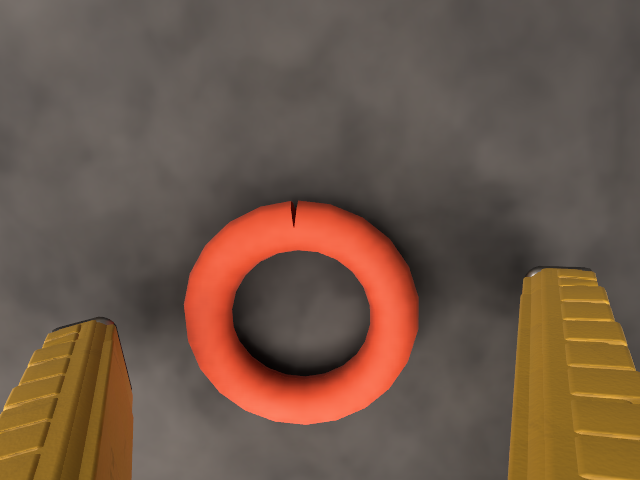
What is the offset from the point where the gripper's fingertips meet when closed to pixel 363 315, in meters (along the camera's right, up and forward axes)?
(0.015, 0.003, 0.018)

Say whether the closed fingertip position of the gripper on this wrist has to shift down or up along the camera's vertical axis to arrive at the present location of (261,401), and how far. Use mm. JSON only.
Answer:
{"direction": "down", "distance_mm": 24}

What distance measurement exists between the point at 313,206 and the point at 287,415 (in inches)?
2.77

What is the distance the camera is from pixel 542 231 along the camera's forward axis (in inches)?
6.89

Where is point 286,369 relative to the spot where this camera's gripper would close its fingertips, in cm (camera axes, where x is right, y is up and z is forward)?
(-1.2, -1.7, 2.4)

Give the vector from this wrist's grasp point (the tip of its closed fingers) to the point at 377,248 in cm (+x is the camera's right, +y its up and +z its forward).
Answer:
(1.8, 2.6, -0.2)

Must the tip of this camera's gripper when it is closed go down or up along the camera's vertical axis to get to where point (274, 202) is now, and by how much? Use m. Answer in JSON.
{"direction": "up", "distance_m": 0.041}

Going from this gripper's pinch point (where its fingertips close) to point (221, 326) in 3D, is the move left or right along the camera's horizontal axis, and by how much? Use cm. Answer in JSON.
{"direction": "left", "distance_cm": 3.2}

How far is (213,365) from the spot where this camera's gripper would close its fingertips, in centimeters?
3.8

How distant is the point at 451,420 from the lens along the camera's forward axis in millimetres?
194

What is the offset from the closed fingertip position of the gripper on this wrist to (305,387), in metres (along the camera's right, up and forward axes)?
(-0.005, -0.021, 0.014)

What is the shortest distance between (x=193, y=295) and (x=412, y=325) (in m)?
0.070

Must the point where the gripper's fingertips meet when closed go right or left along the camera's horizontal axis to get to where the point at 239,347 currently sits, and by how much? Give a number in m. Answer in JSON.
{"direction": "left", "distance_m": 0.027}

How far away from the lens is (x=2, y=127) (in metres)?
0.171

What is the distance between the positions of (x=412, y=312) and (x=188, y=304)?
0.234 feet

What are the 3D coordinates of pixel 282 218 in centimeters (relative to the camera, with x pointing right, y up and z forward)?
(-1.1, 0.7, 16.2)

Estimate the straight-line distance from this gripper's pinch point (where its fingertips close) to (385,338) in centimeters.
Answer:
2.1

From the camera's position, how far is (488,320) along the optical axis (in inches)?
7.22

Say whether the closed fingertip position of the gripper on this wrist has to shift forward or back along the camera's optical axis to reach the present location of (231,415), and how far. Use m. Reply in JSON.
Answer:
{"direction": "forward", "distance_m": 0.030}

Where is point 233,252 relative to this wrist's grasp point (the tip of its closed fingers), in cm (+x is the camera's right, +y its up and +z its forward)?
(-2.7, 2.5, -0.2)
